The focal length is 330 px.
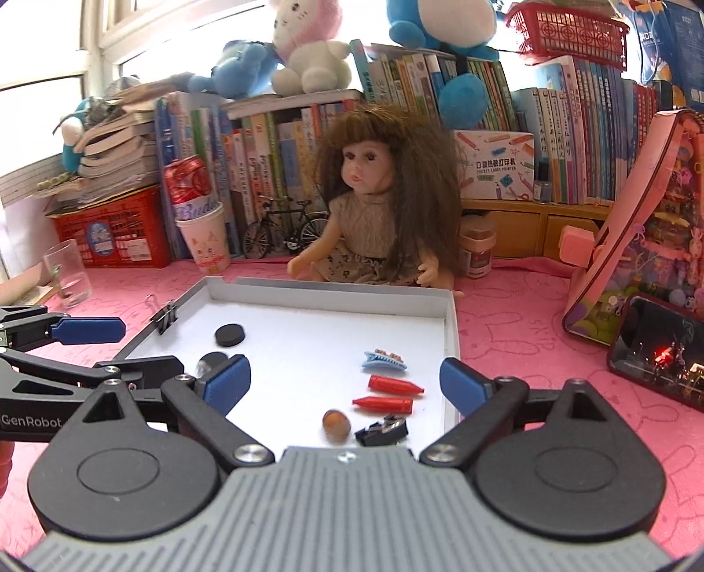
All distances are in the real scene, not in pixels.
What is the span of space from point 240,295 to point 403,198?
22.8cm

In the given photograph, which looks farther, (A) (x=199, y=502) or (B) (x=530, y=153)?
(B) (x=530, y=153)

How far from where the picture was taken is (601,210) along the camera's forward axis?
38.6 centimetres

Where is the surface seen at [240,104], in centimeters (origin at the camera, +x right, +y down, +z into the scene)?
(-17.2, -28.1, 44.9)

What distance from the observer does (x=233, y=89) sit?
465 millimetres

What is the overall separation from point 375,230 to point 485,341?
183 mm

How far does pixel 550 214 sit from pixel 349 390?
37.2 cm

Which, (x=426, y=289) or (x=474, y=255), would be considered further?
(x=474, y=255)

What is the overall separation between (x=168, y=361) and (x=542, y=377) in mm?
291

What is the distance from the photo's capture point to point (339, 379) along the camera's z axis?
0.273 meters

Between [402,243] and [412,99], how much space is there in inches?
9.43

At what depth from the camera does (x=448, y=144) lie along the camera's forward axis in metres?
0.351

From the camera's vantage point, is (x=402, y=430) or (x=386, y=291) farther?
(x=386, y=291)

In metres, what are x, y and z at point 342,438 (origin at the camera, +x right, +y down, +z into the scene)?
(-0.004, 0.112, 0.215)

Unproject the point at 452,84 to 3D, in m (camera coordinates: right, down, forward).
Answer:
(0.143, -0.270, 0.377)

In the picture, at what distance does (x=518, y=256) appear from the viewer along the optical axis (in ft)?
1.430

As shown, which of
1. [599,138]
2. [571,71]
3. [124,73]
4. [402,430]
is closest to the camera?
[402,430]

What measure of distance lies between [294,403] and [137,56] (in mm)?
949

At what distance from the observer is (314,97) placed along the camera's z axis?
1.399 feet

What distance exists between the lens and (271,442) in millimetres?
217

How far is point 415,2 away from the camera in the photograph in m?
0.340

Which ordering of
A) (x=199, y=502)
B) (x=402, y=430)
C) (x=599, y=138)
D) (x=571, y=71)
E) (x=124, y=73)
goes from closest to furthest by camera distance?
(x=199, y=502) < (x=402, y=430) < (x=571, y=71) < (x=599, y=138) < (x=124, y=73)

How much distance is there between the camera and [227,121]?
458 mm
